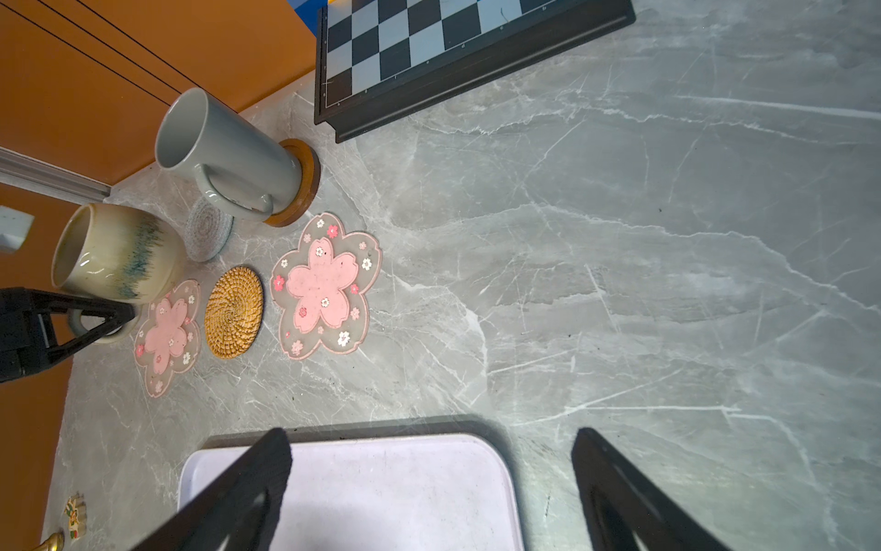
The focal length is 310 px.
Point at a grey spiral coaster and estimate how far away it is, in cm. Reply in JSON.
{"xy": [209, 222], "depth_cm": 44.0}
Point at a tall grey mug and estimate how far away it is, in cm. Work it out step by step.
Location: (246, 175)
Endpoints: (202, 193), (251, 125)
Apparent size = sqrt((251 - 202)^2 + (193 - 125)^2) = 84 px
Physical size ≈ 8.6 cm
Distance from the camera = focal length * physical size / apparent size = 310 * 8.6 / 84 = 31.7 cm
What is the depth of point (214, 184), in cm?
30.6
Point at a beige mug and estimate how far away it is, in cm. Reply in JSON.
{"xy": [120, 253], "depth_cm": 30.0}
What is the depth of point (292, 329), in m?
0.346
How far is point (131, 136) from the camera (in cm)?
54.1
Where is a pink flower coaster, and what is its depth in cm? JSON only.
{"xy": [322, 278], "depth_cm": 34.3}
